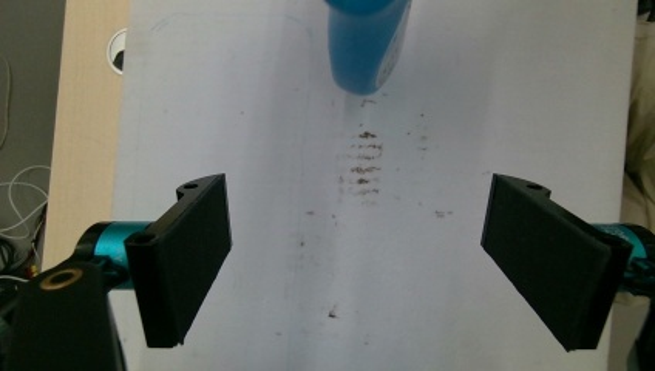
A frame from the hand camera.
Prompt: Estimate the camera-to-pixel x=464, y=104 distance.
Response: Approx. 32.4 cm.

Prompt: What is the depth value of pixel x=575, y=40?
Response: Approx. 31.5 cm.

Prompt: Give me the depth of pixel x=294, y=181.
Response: Approx. 33.7 cm.

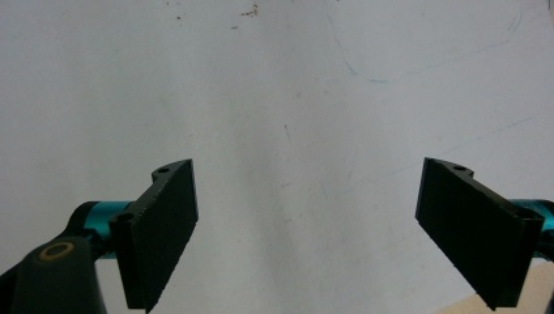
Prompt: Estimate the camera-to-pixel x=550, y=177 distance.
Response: Approx. 25.4 cm.

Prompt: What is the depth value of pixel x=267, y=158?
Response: Approx. 21.8 cm.

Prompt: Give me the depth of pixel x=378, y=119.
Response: Approx. 23.1 cm.

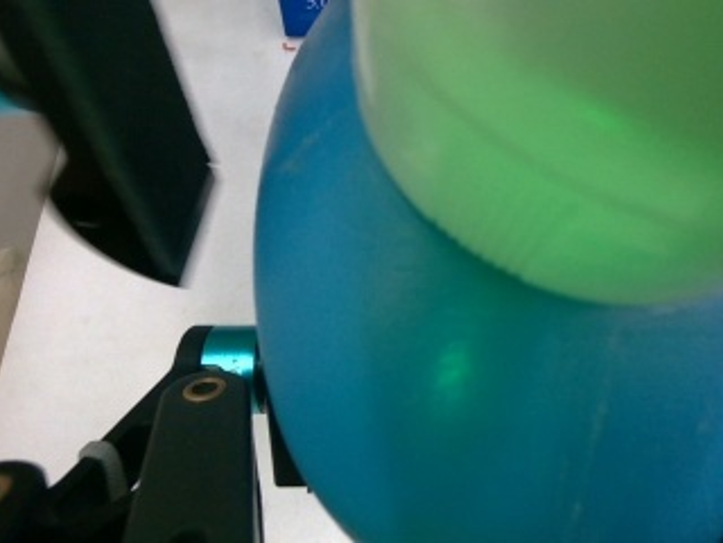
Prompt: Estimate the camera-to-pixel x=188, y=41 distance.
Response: Approx. 36.6 cm.

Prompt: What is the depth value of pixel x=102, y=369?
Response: Approx. 26.6 cm.

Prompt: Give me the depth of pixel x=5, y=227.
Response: Approx. 81.3 cm.

